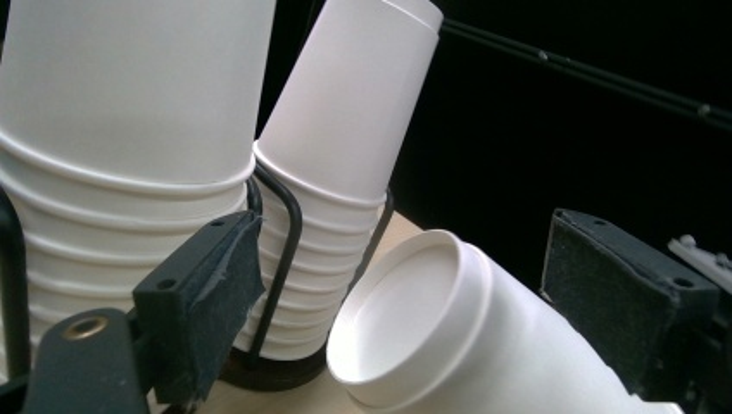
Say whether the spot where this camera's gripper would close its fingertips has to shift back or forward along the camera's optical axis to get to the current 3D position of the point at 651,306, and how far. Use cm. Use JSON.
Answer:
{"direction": "back", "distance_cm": 5.3}

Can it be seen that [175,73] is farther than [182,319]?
Yes

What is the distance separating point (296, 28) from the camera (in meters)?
1.36

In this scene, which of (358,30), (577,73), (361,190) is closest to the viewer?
(358,30)

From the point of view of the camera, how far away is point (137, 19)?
104 mm

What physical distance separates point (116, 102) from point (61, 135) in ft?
0.06

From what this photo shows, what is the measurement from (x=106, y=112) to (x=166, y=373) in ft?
0.27

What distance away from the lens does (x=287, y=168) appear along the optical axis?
198 millimetres

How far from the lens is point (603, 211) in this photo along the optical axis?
40.12 inches

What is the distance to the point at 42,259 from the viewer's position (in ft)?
0.40

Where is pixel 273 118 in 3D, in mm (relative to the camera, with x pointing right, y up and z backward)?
(-52, 50, -209)

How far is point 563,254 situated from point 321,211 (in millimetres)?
138

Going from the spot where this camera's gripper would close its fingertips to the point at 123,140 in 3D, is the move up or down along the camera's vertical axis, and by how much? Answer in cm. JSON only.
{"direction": "up", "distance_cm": 2.8}

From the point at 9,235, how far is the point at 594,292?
15.7 cm

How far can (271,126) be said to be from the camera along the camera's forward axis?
20.9 cm

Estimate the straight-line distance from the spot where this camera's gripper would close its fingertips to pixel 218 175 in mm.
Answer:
73

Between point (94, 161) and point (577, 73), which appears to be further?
point (577, 73)

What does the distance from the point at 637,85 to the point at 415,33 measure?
104.8 centimetres

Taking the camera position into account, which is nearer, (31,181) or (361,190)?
(31,181)

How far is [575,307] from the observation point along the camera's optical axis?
0.266ft

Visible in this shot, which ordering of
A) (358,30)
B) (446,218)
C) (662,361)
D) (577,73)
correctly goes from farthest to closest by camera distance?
(446,218) → (577,73) → (358,30) → (662,361)

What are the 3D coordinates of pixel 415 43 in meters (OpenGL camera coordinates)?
(0.025, 0.082, -0.188)

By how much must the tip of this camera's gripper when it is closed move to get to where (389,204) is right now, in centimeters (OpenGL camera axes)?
(0.6, 0.9, -14.1)

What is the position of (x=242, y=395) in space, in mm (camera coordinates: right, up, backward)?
(-75, -114, -225)

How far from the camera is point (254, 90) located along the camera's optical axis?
14.4cm

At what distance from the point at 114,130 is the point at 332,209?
0.11m

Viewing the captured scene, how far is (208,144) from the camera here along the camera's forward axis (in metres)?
0.13
